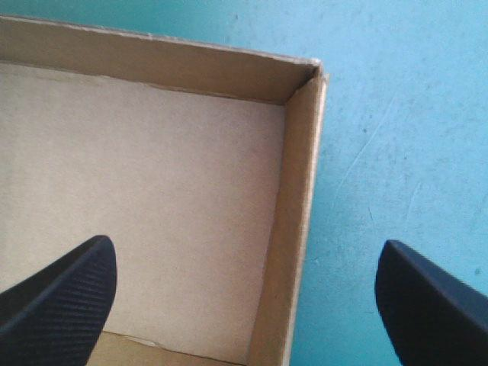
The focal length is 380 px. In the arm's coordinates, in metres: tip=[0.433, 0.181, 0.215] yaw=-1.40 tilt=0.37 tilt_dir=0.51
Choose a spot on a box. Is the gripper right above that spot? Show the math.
Box: pixel (171, 146)
Going straight down, the gripper lands at: (269, 209)
Gap right in the picture ≈ -0.067 m
Gap up in the picture ≈ 0.042 m
Picture right, in the arm's axes = (cos(yaw), sin(yaw)) = (cos(-1.40), sin(-1.40)) = (0.170, -0.985)
Picture up, in the arm's axes = (-sin(yaw), cos(yaw)) = (0.985, 0.170)
Move = gap right * picture right + gap up * picture up = -0.067 * (0.170, -0.985) + 0.042 * (0.985, 0.170) = (0.030, 0.073) m
Target = tip + move = (0.433, 0.181) + (0.030, 0.073) = (0.463, 0.254) m
Distance to move = sqrt(0.030^2 + 0.073^2) = 0.079 m
Lined up (within 0.02 m)? 0.079 >= 0.02, so no
